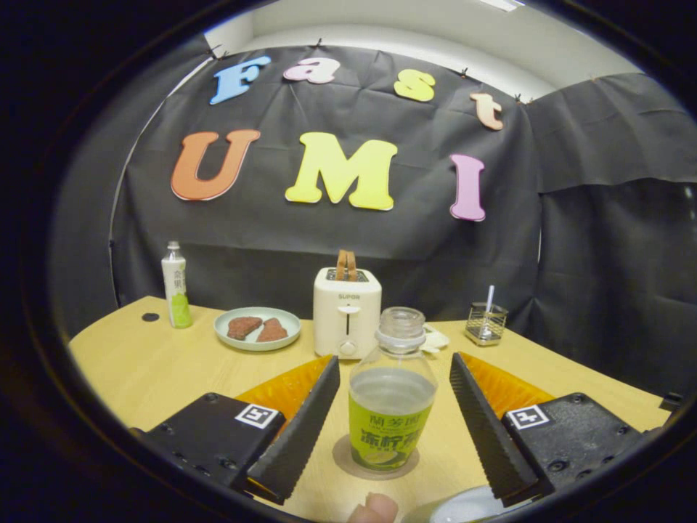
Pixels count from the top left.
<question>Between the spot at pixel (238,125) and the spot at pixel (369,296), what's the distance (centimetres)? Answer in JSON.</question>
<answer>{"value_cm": 79.5}</answer>
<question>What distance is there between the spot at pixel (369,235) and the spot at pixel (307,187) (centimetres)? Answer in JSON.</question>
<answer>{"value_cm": 26.0}</answer>
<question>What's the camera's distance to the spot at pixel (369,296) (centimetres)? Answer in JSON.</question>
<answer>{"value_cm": 40.9}</answer>
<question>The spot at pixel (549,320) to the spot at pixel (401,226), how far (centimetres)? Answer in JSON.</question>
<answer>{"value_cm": 79.0}</answer>
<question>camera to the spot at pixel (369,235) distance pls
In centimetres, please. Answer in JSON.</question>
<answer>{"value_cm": 70.7}</answer>
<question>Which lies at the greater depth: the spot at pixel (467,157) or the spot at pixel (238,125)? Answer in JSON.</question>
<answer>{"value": "spot at pixel (467,157)"}</answer>
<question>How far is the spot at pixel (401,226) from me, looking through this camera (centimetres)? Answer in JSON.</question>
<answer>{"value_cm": 71.7}</answer>
